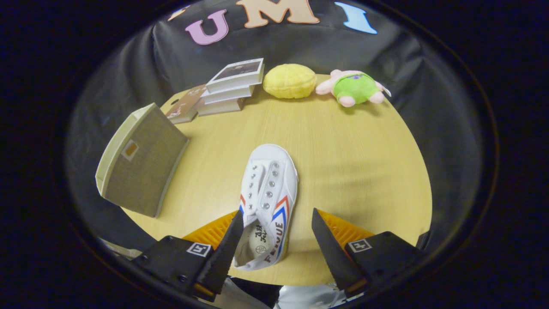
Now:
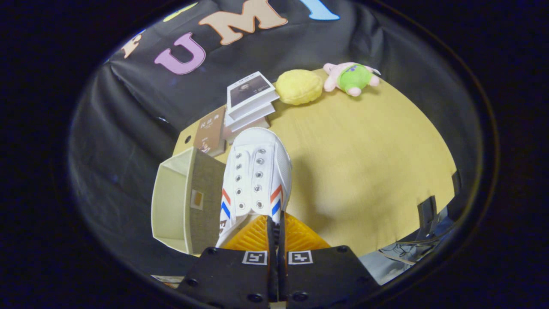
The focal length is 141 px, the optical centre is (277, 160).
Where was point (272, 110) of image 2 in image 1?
[248, 94]
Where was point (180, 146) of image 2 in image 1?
[166, 105]
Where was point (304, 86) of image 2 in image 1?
[290, 79]
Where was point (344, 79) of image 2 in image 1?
[341, 85]
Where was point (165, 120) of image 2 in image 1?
[167, 80]
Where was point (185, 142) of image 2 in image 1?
[171, 104]
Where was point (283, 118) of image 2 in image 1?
[257, 106]
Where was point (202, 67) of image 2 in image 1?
[221, 41]
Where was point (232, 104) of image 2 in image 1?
[215, 78]
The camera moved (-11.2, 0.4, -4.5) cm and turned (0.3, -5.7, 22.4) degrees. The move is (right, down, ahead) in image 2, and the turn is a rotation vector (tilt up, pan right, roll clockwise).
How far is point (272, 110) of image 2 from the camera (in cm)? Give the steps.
Match in image 1: (248, 94)
Lens distortion: too large to triangulate
Estimated depth ≈ 42.5 cm
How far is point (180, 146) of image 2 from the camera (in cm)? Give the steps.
Match in image 1: (166, 105)
Lens distortion: too large to triangulate
Estimated depth ≈ 66.6 cm
